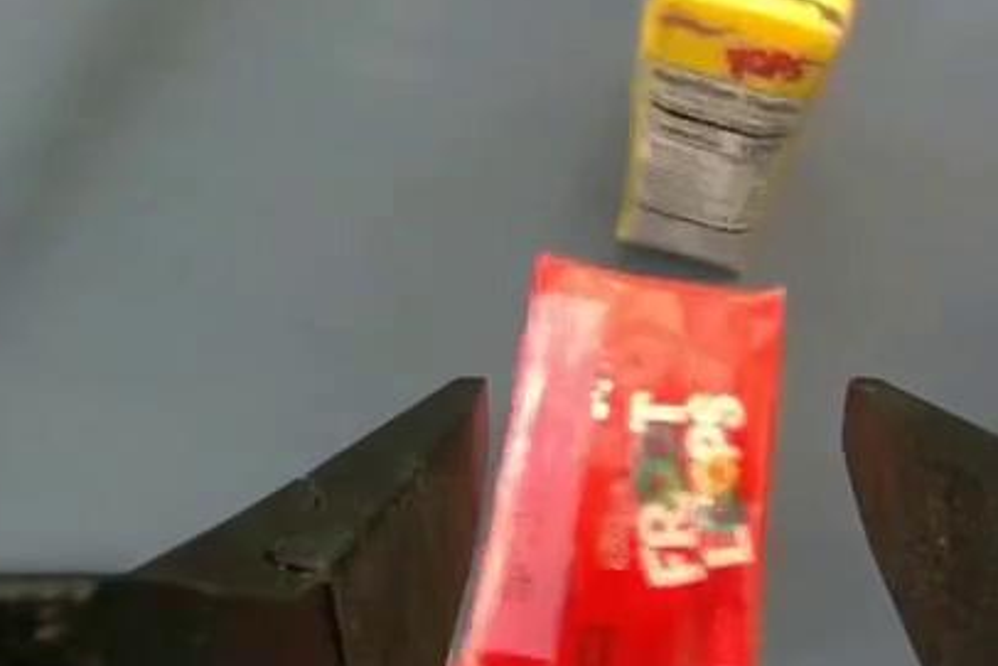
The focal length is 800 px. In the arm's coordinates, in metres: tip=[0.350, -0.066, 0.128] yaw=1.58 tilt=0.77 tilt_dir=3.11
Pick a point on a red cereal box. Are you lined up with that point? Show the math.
Red cereal box: at (640, 487)
Spot straight below the gripper: (656, 442)
Gap right in the image: about -0.003 m
Gap up in the image: about -0.007 m
Image right, in the arm's axes = (cos(yaw), sin(yaw)) = (cos(1.58), sin(1.58)) = (-0.009, 1.000)
Image up, in the arm's axes = (-sin(yaw), cos(yaw)) = (-1.000, -0.009)
Move = gap right * image right + gap up * image up = -0.003 * (-0.009, 1.000) + (-0.007) * (-1.000, -0.009) = (0.007, -0.003) m
Goal = tip + move = (0.350, -0.066) + (0.007, -0.003) = (0.357, -0.069) m
Length of the move = sqrt(0.007^2 + (-0.003)^2) = 0.008 m
Lined up (within 0.02 m)? 0.008 < 0.02, so yes
